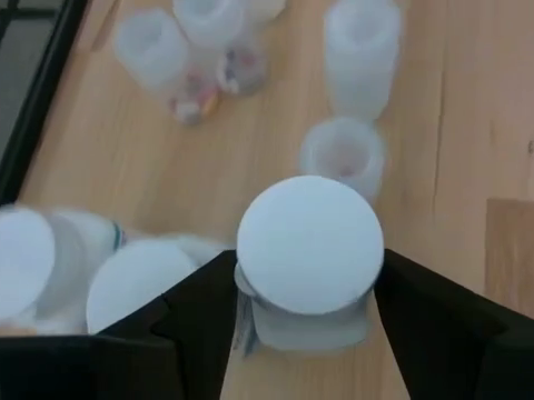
1. If the white bottle at pixel (363, 21) were put where the round cap at pixel (308, 242) is and the round cap at pixel (308, 242) where the white bottle at pixel (363, 21) is, would the round cap at pixel (308, 242) be moving away from the camera?
yes
2. Using the usual image convention with the origin at the top-left corner, which has a smaller row index: the round cap at pixel (308, 242) or the white bottle at pixel (363, 21)?
the white bottle
3. If you slide a sheet of paper up over the printed photo from its bottom edge, which of the round cap at pixel (308, 242) or the white bottle at pixel (363, 21) gets hidden first?
the round cap
4. Suppose a depth sensor read the white bottle at pixel (363, 21) as exactly as far away as the round cap at pixel (308, 242), and the reading for the round cap at pixel (308, 242) was accurate. Was the reading for the white bottle at pixel (363, 21) too high or too low?
too low
5. Should a planner that only sees the left half of the picture be able to grasp the white bottle at pixel (363, 21)?
no
